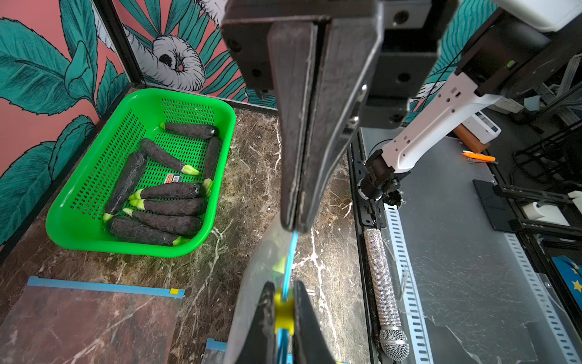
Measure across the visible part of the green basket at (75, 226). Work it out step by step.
Physical size ≈ 27.3 cm
Edges: (81, 160), (219, 190)
Size in the image = √((219 - 81)² + (190 - 160)²) = 141 px
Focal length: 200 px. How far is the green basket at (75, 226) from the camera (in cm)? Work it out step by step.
Depth = focal length × physical size / size in the image = 200 × 27.3 / 141 = 38.7 cm
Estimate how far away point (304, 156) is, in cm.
8.0
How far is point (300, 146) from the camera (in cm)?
7.9
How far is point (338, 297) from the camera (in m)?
0.44
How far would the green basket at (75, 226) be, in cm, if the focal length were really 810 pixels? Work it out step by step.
Depth = focal length × physical size / size in the image = 810 × 27.3 / 141 = 156.8 cm
